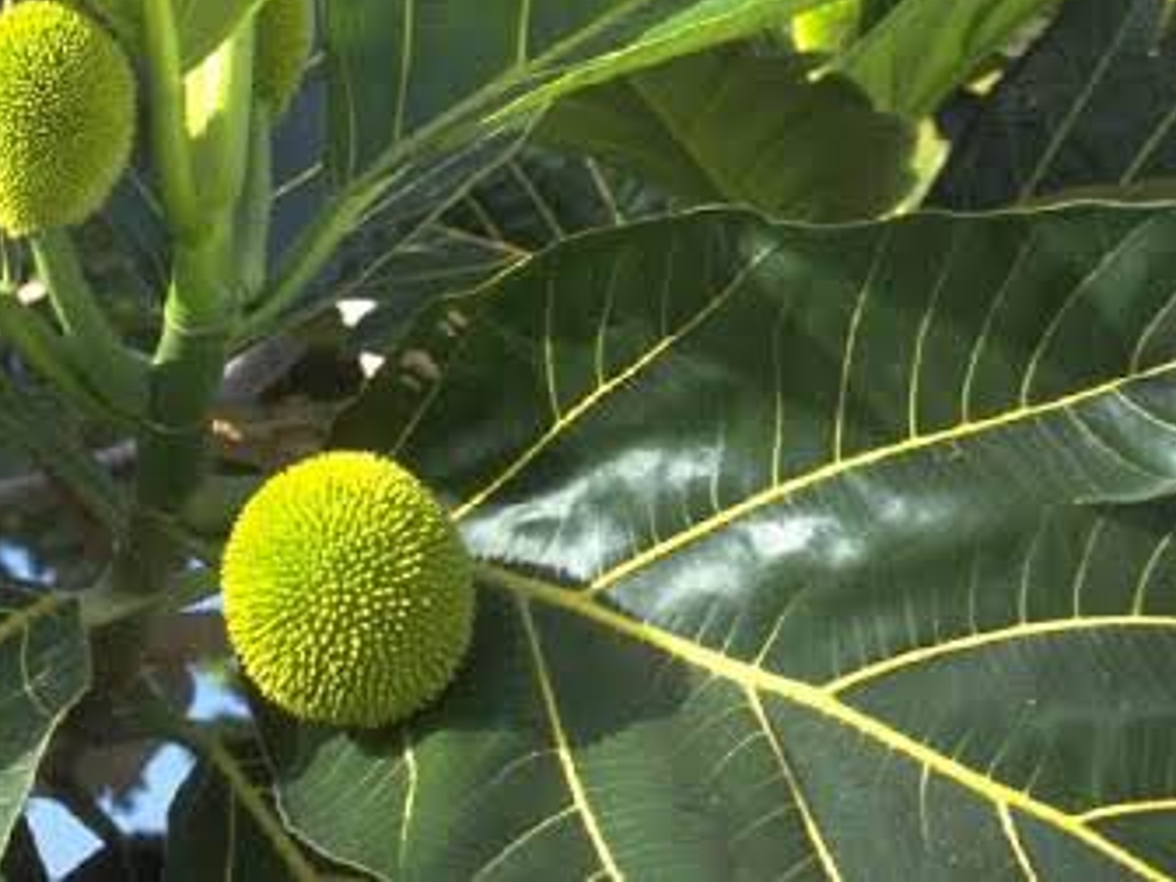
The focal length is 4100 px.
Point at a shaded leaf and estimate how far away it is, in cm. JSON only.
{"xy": [743, 134], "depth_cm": 185.6}
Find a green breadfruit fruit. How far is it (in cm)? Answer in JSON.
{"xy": [348, 593], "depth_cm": 144.7}
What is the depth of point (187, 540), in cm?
157.7
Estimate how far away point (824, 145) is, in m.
1.863
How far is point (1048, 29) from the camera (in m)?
1.940
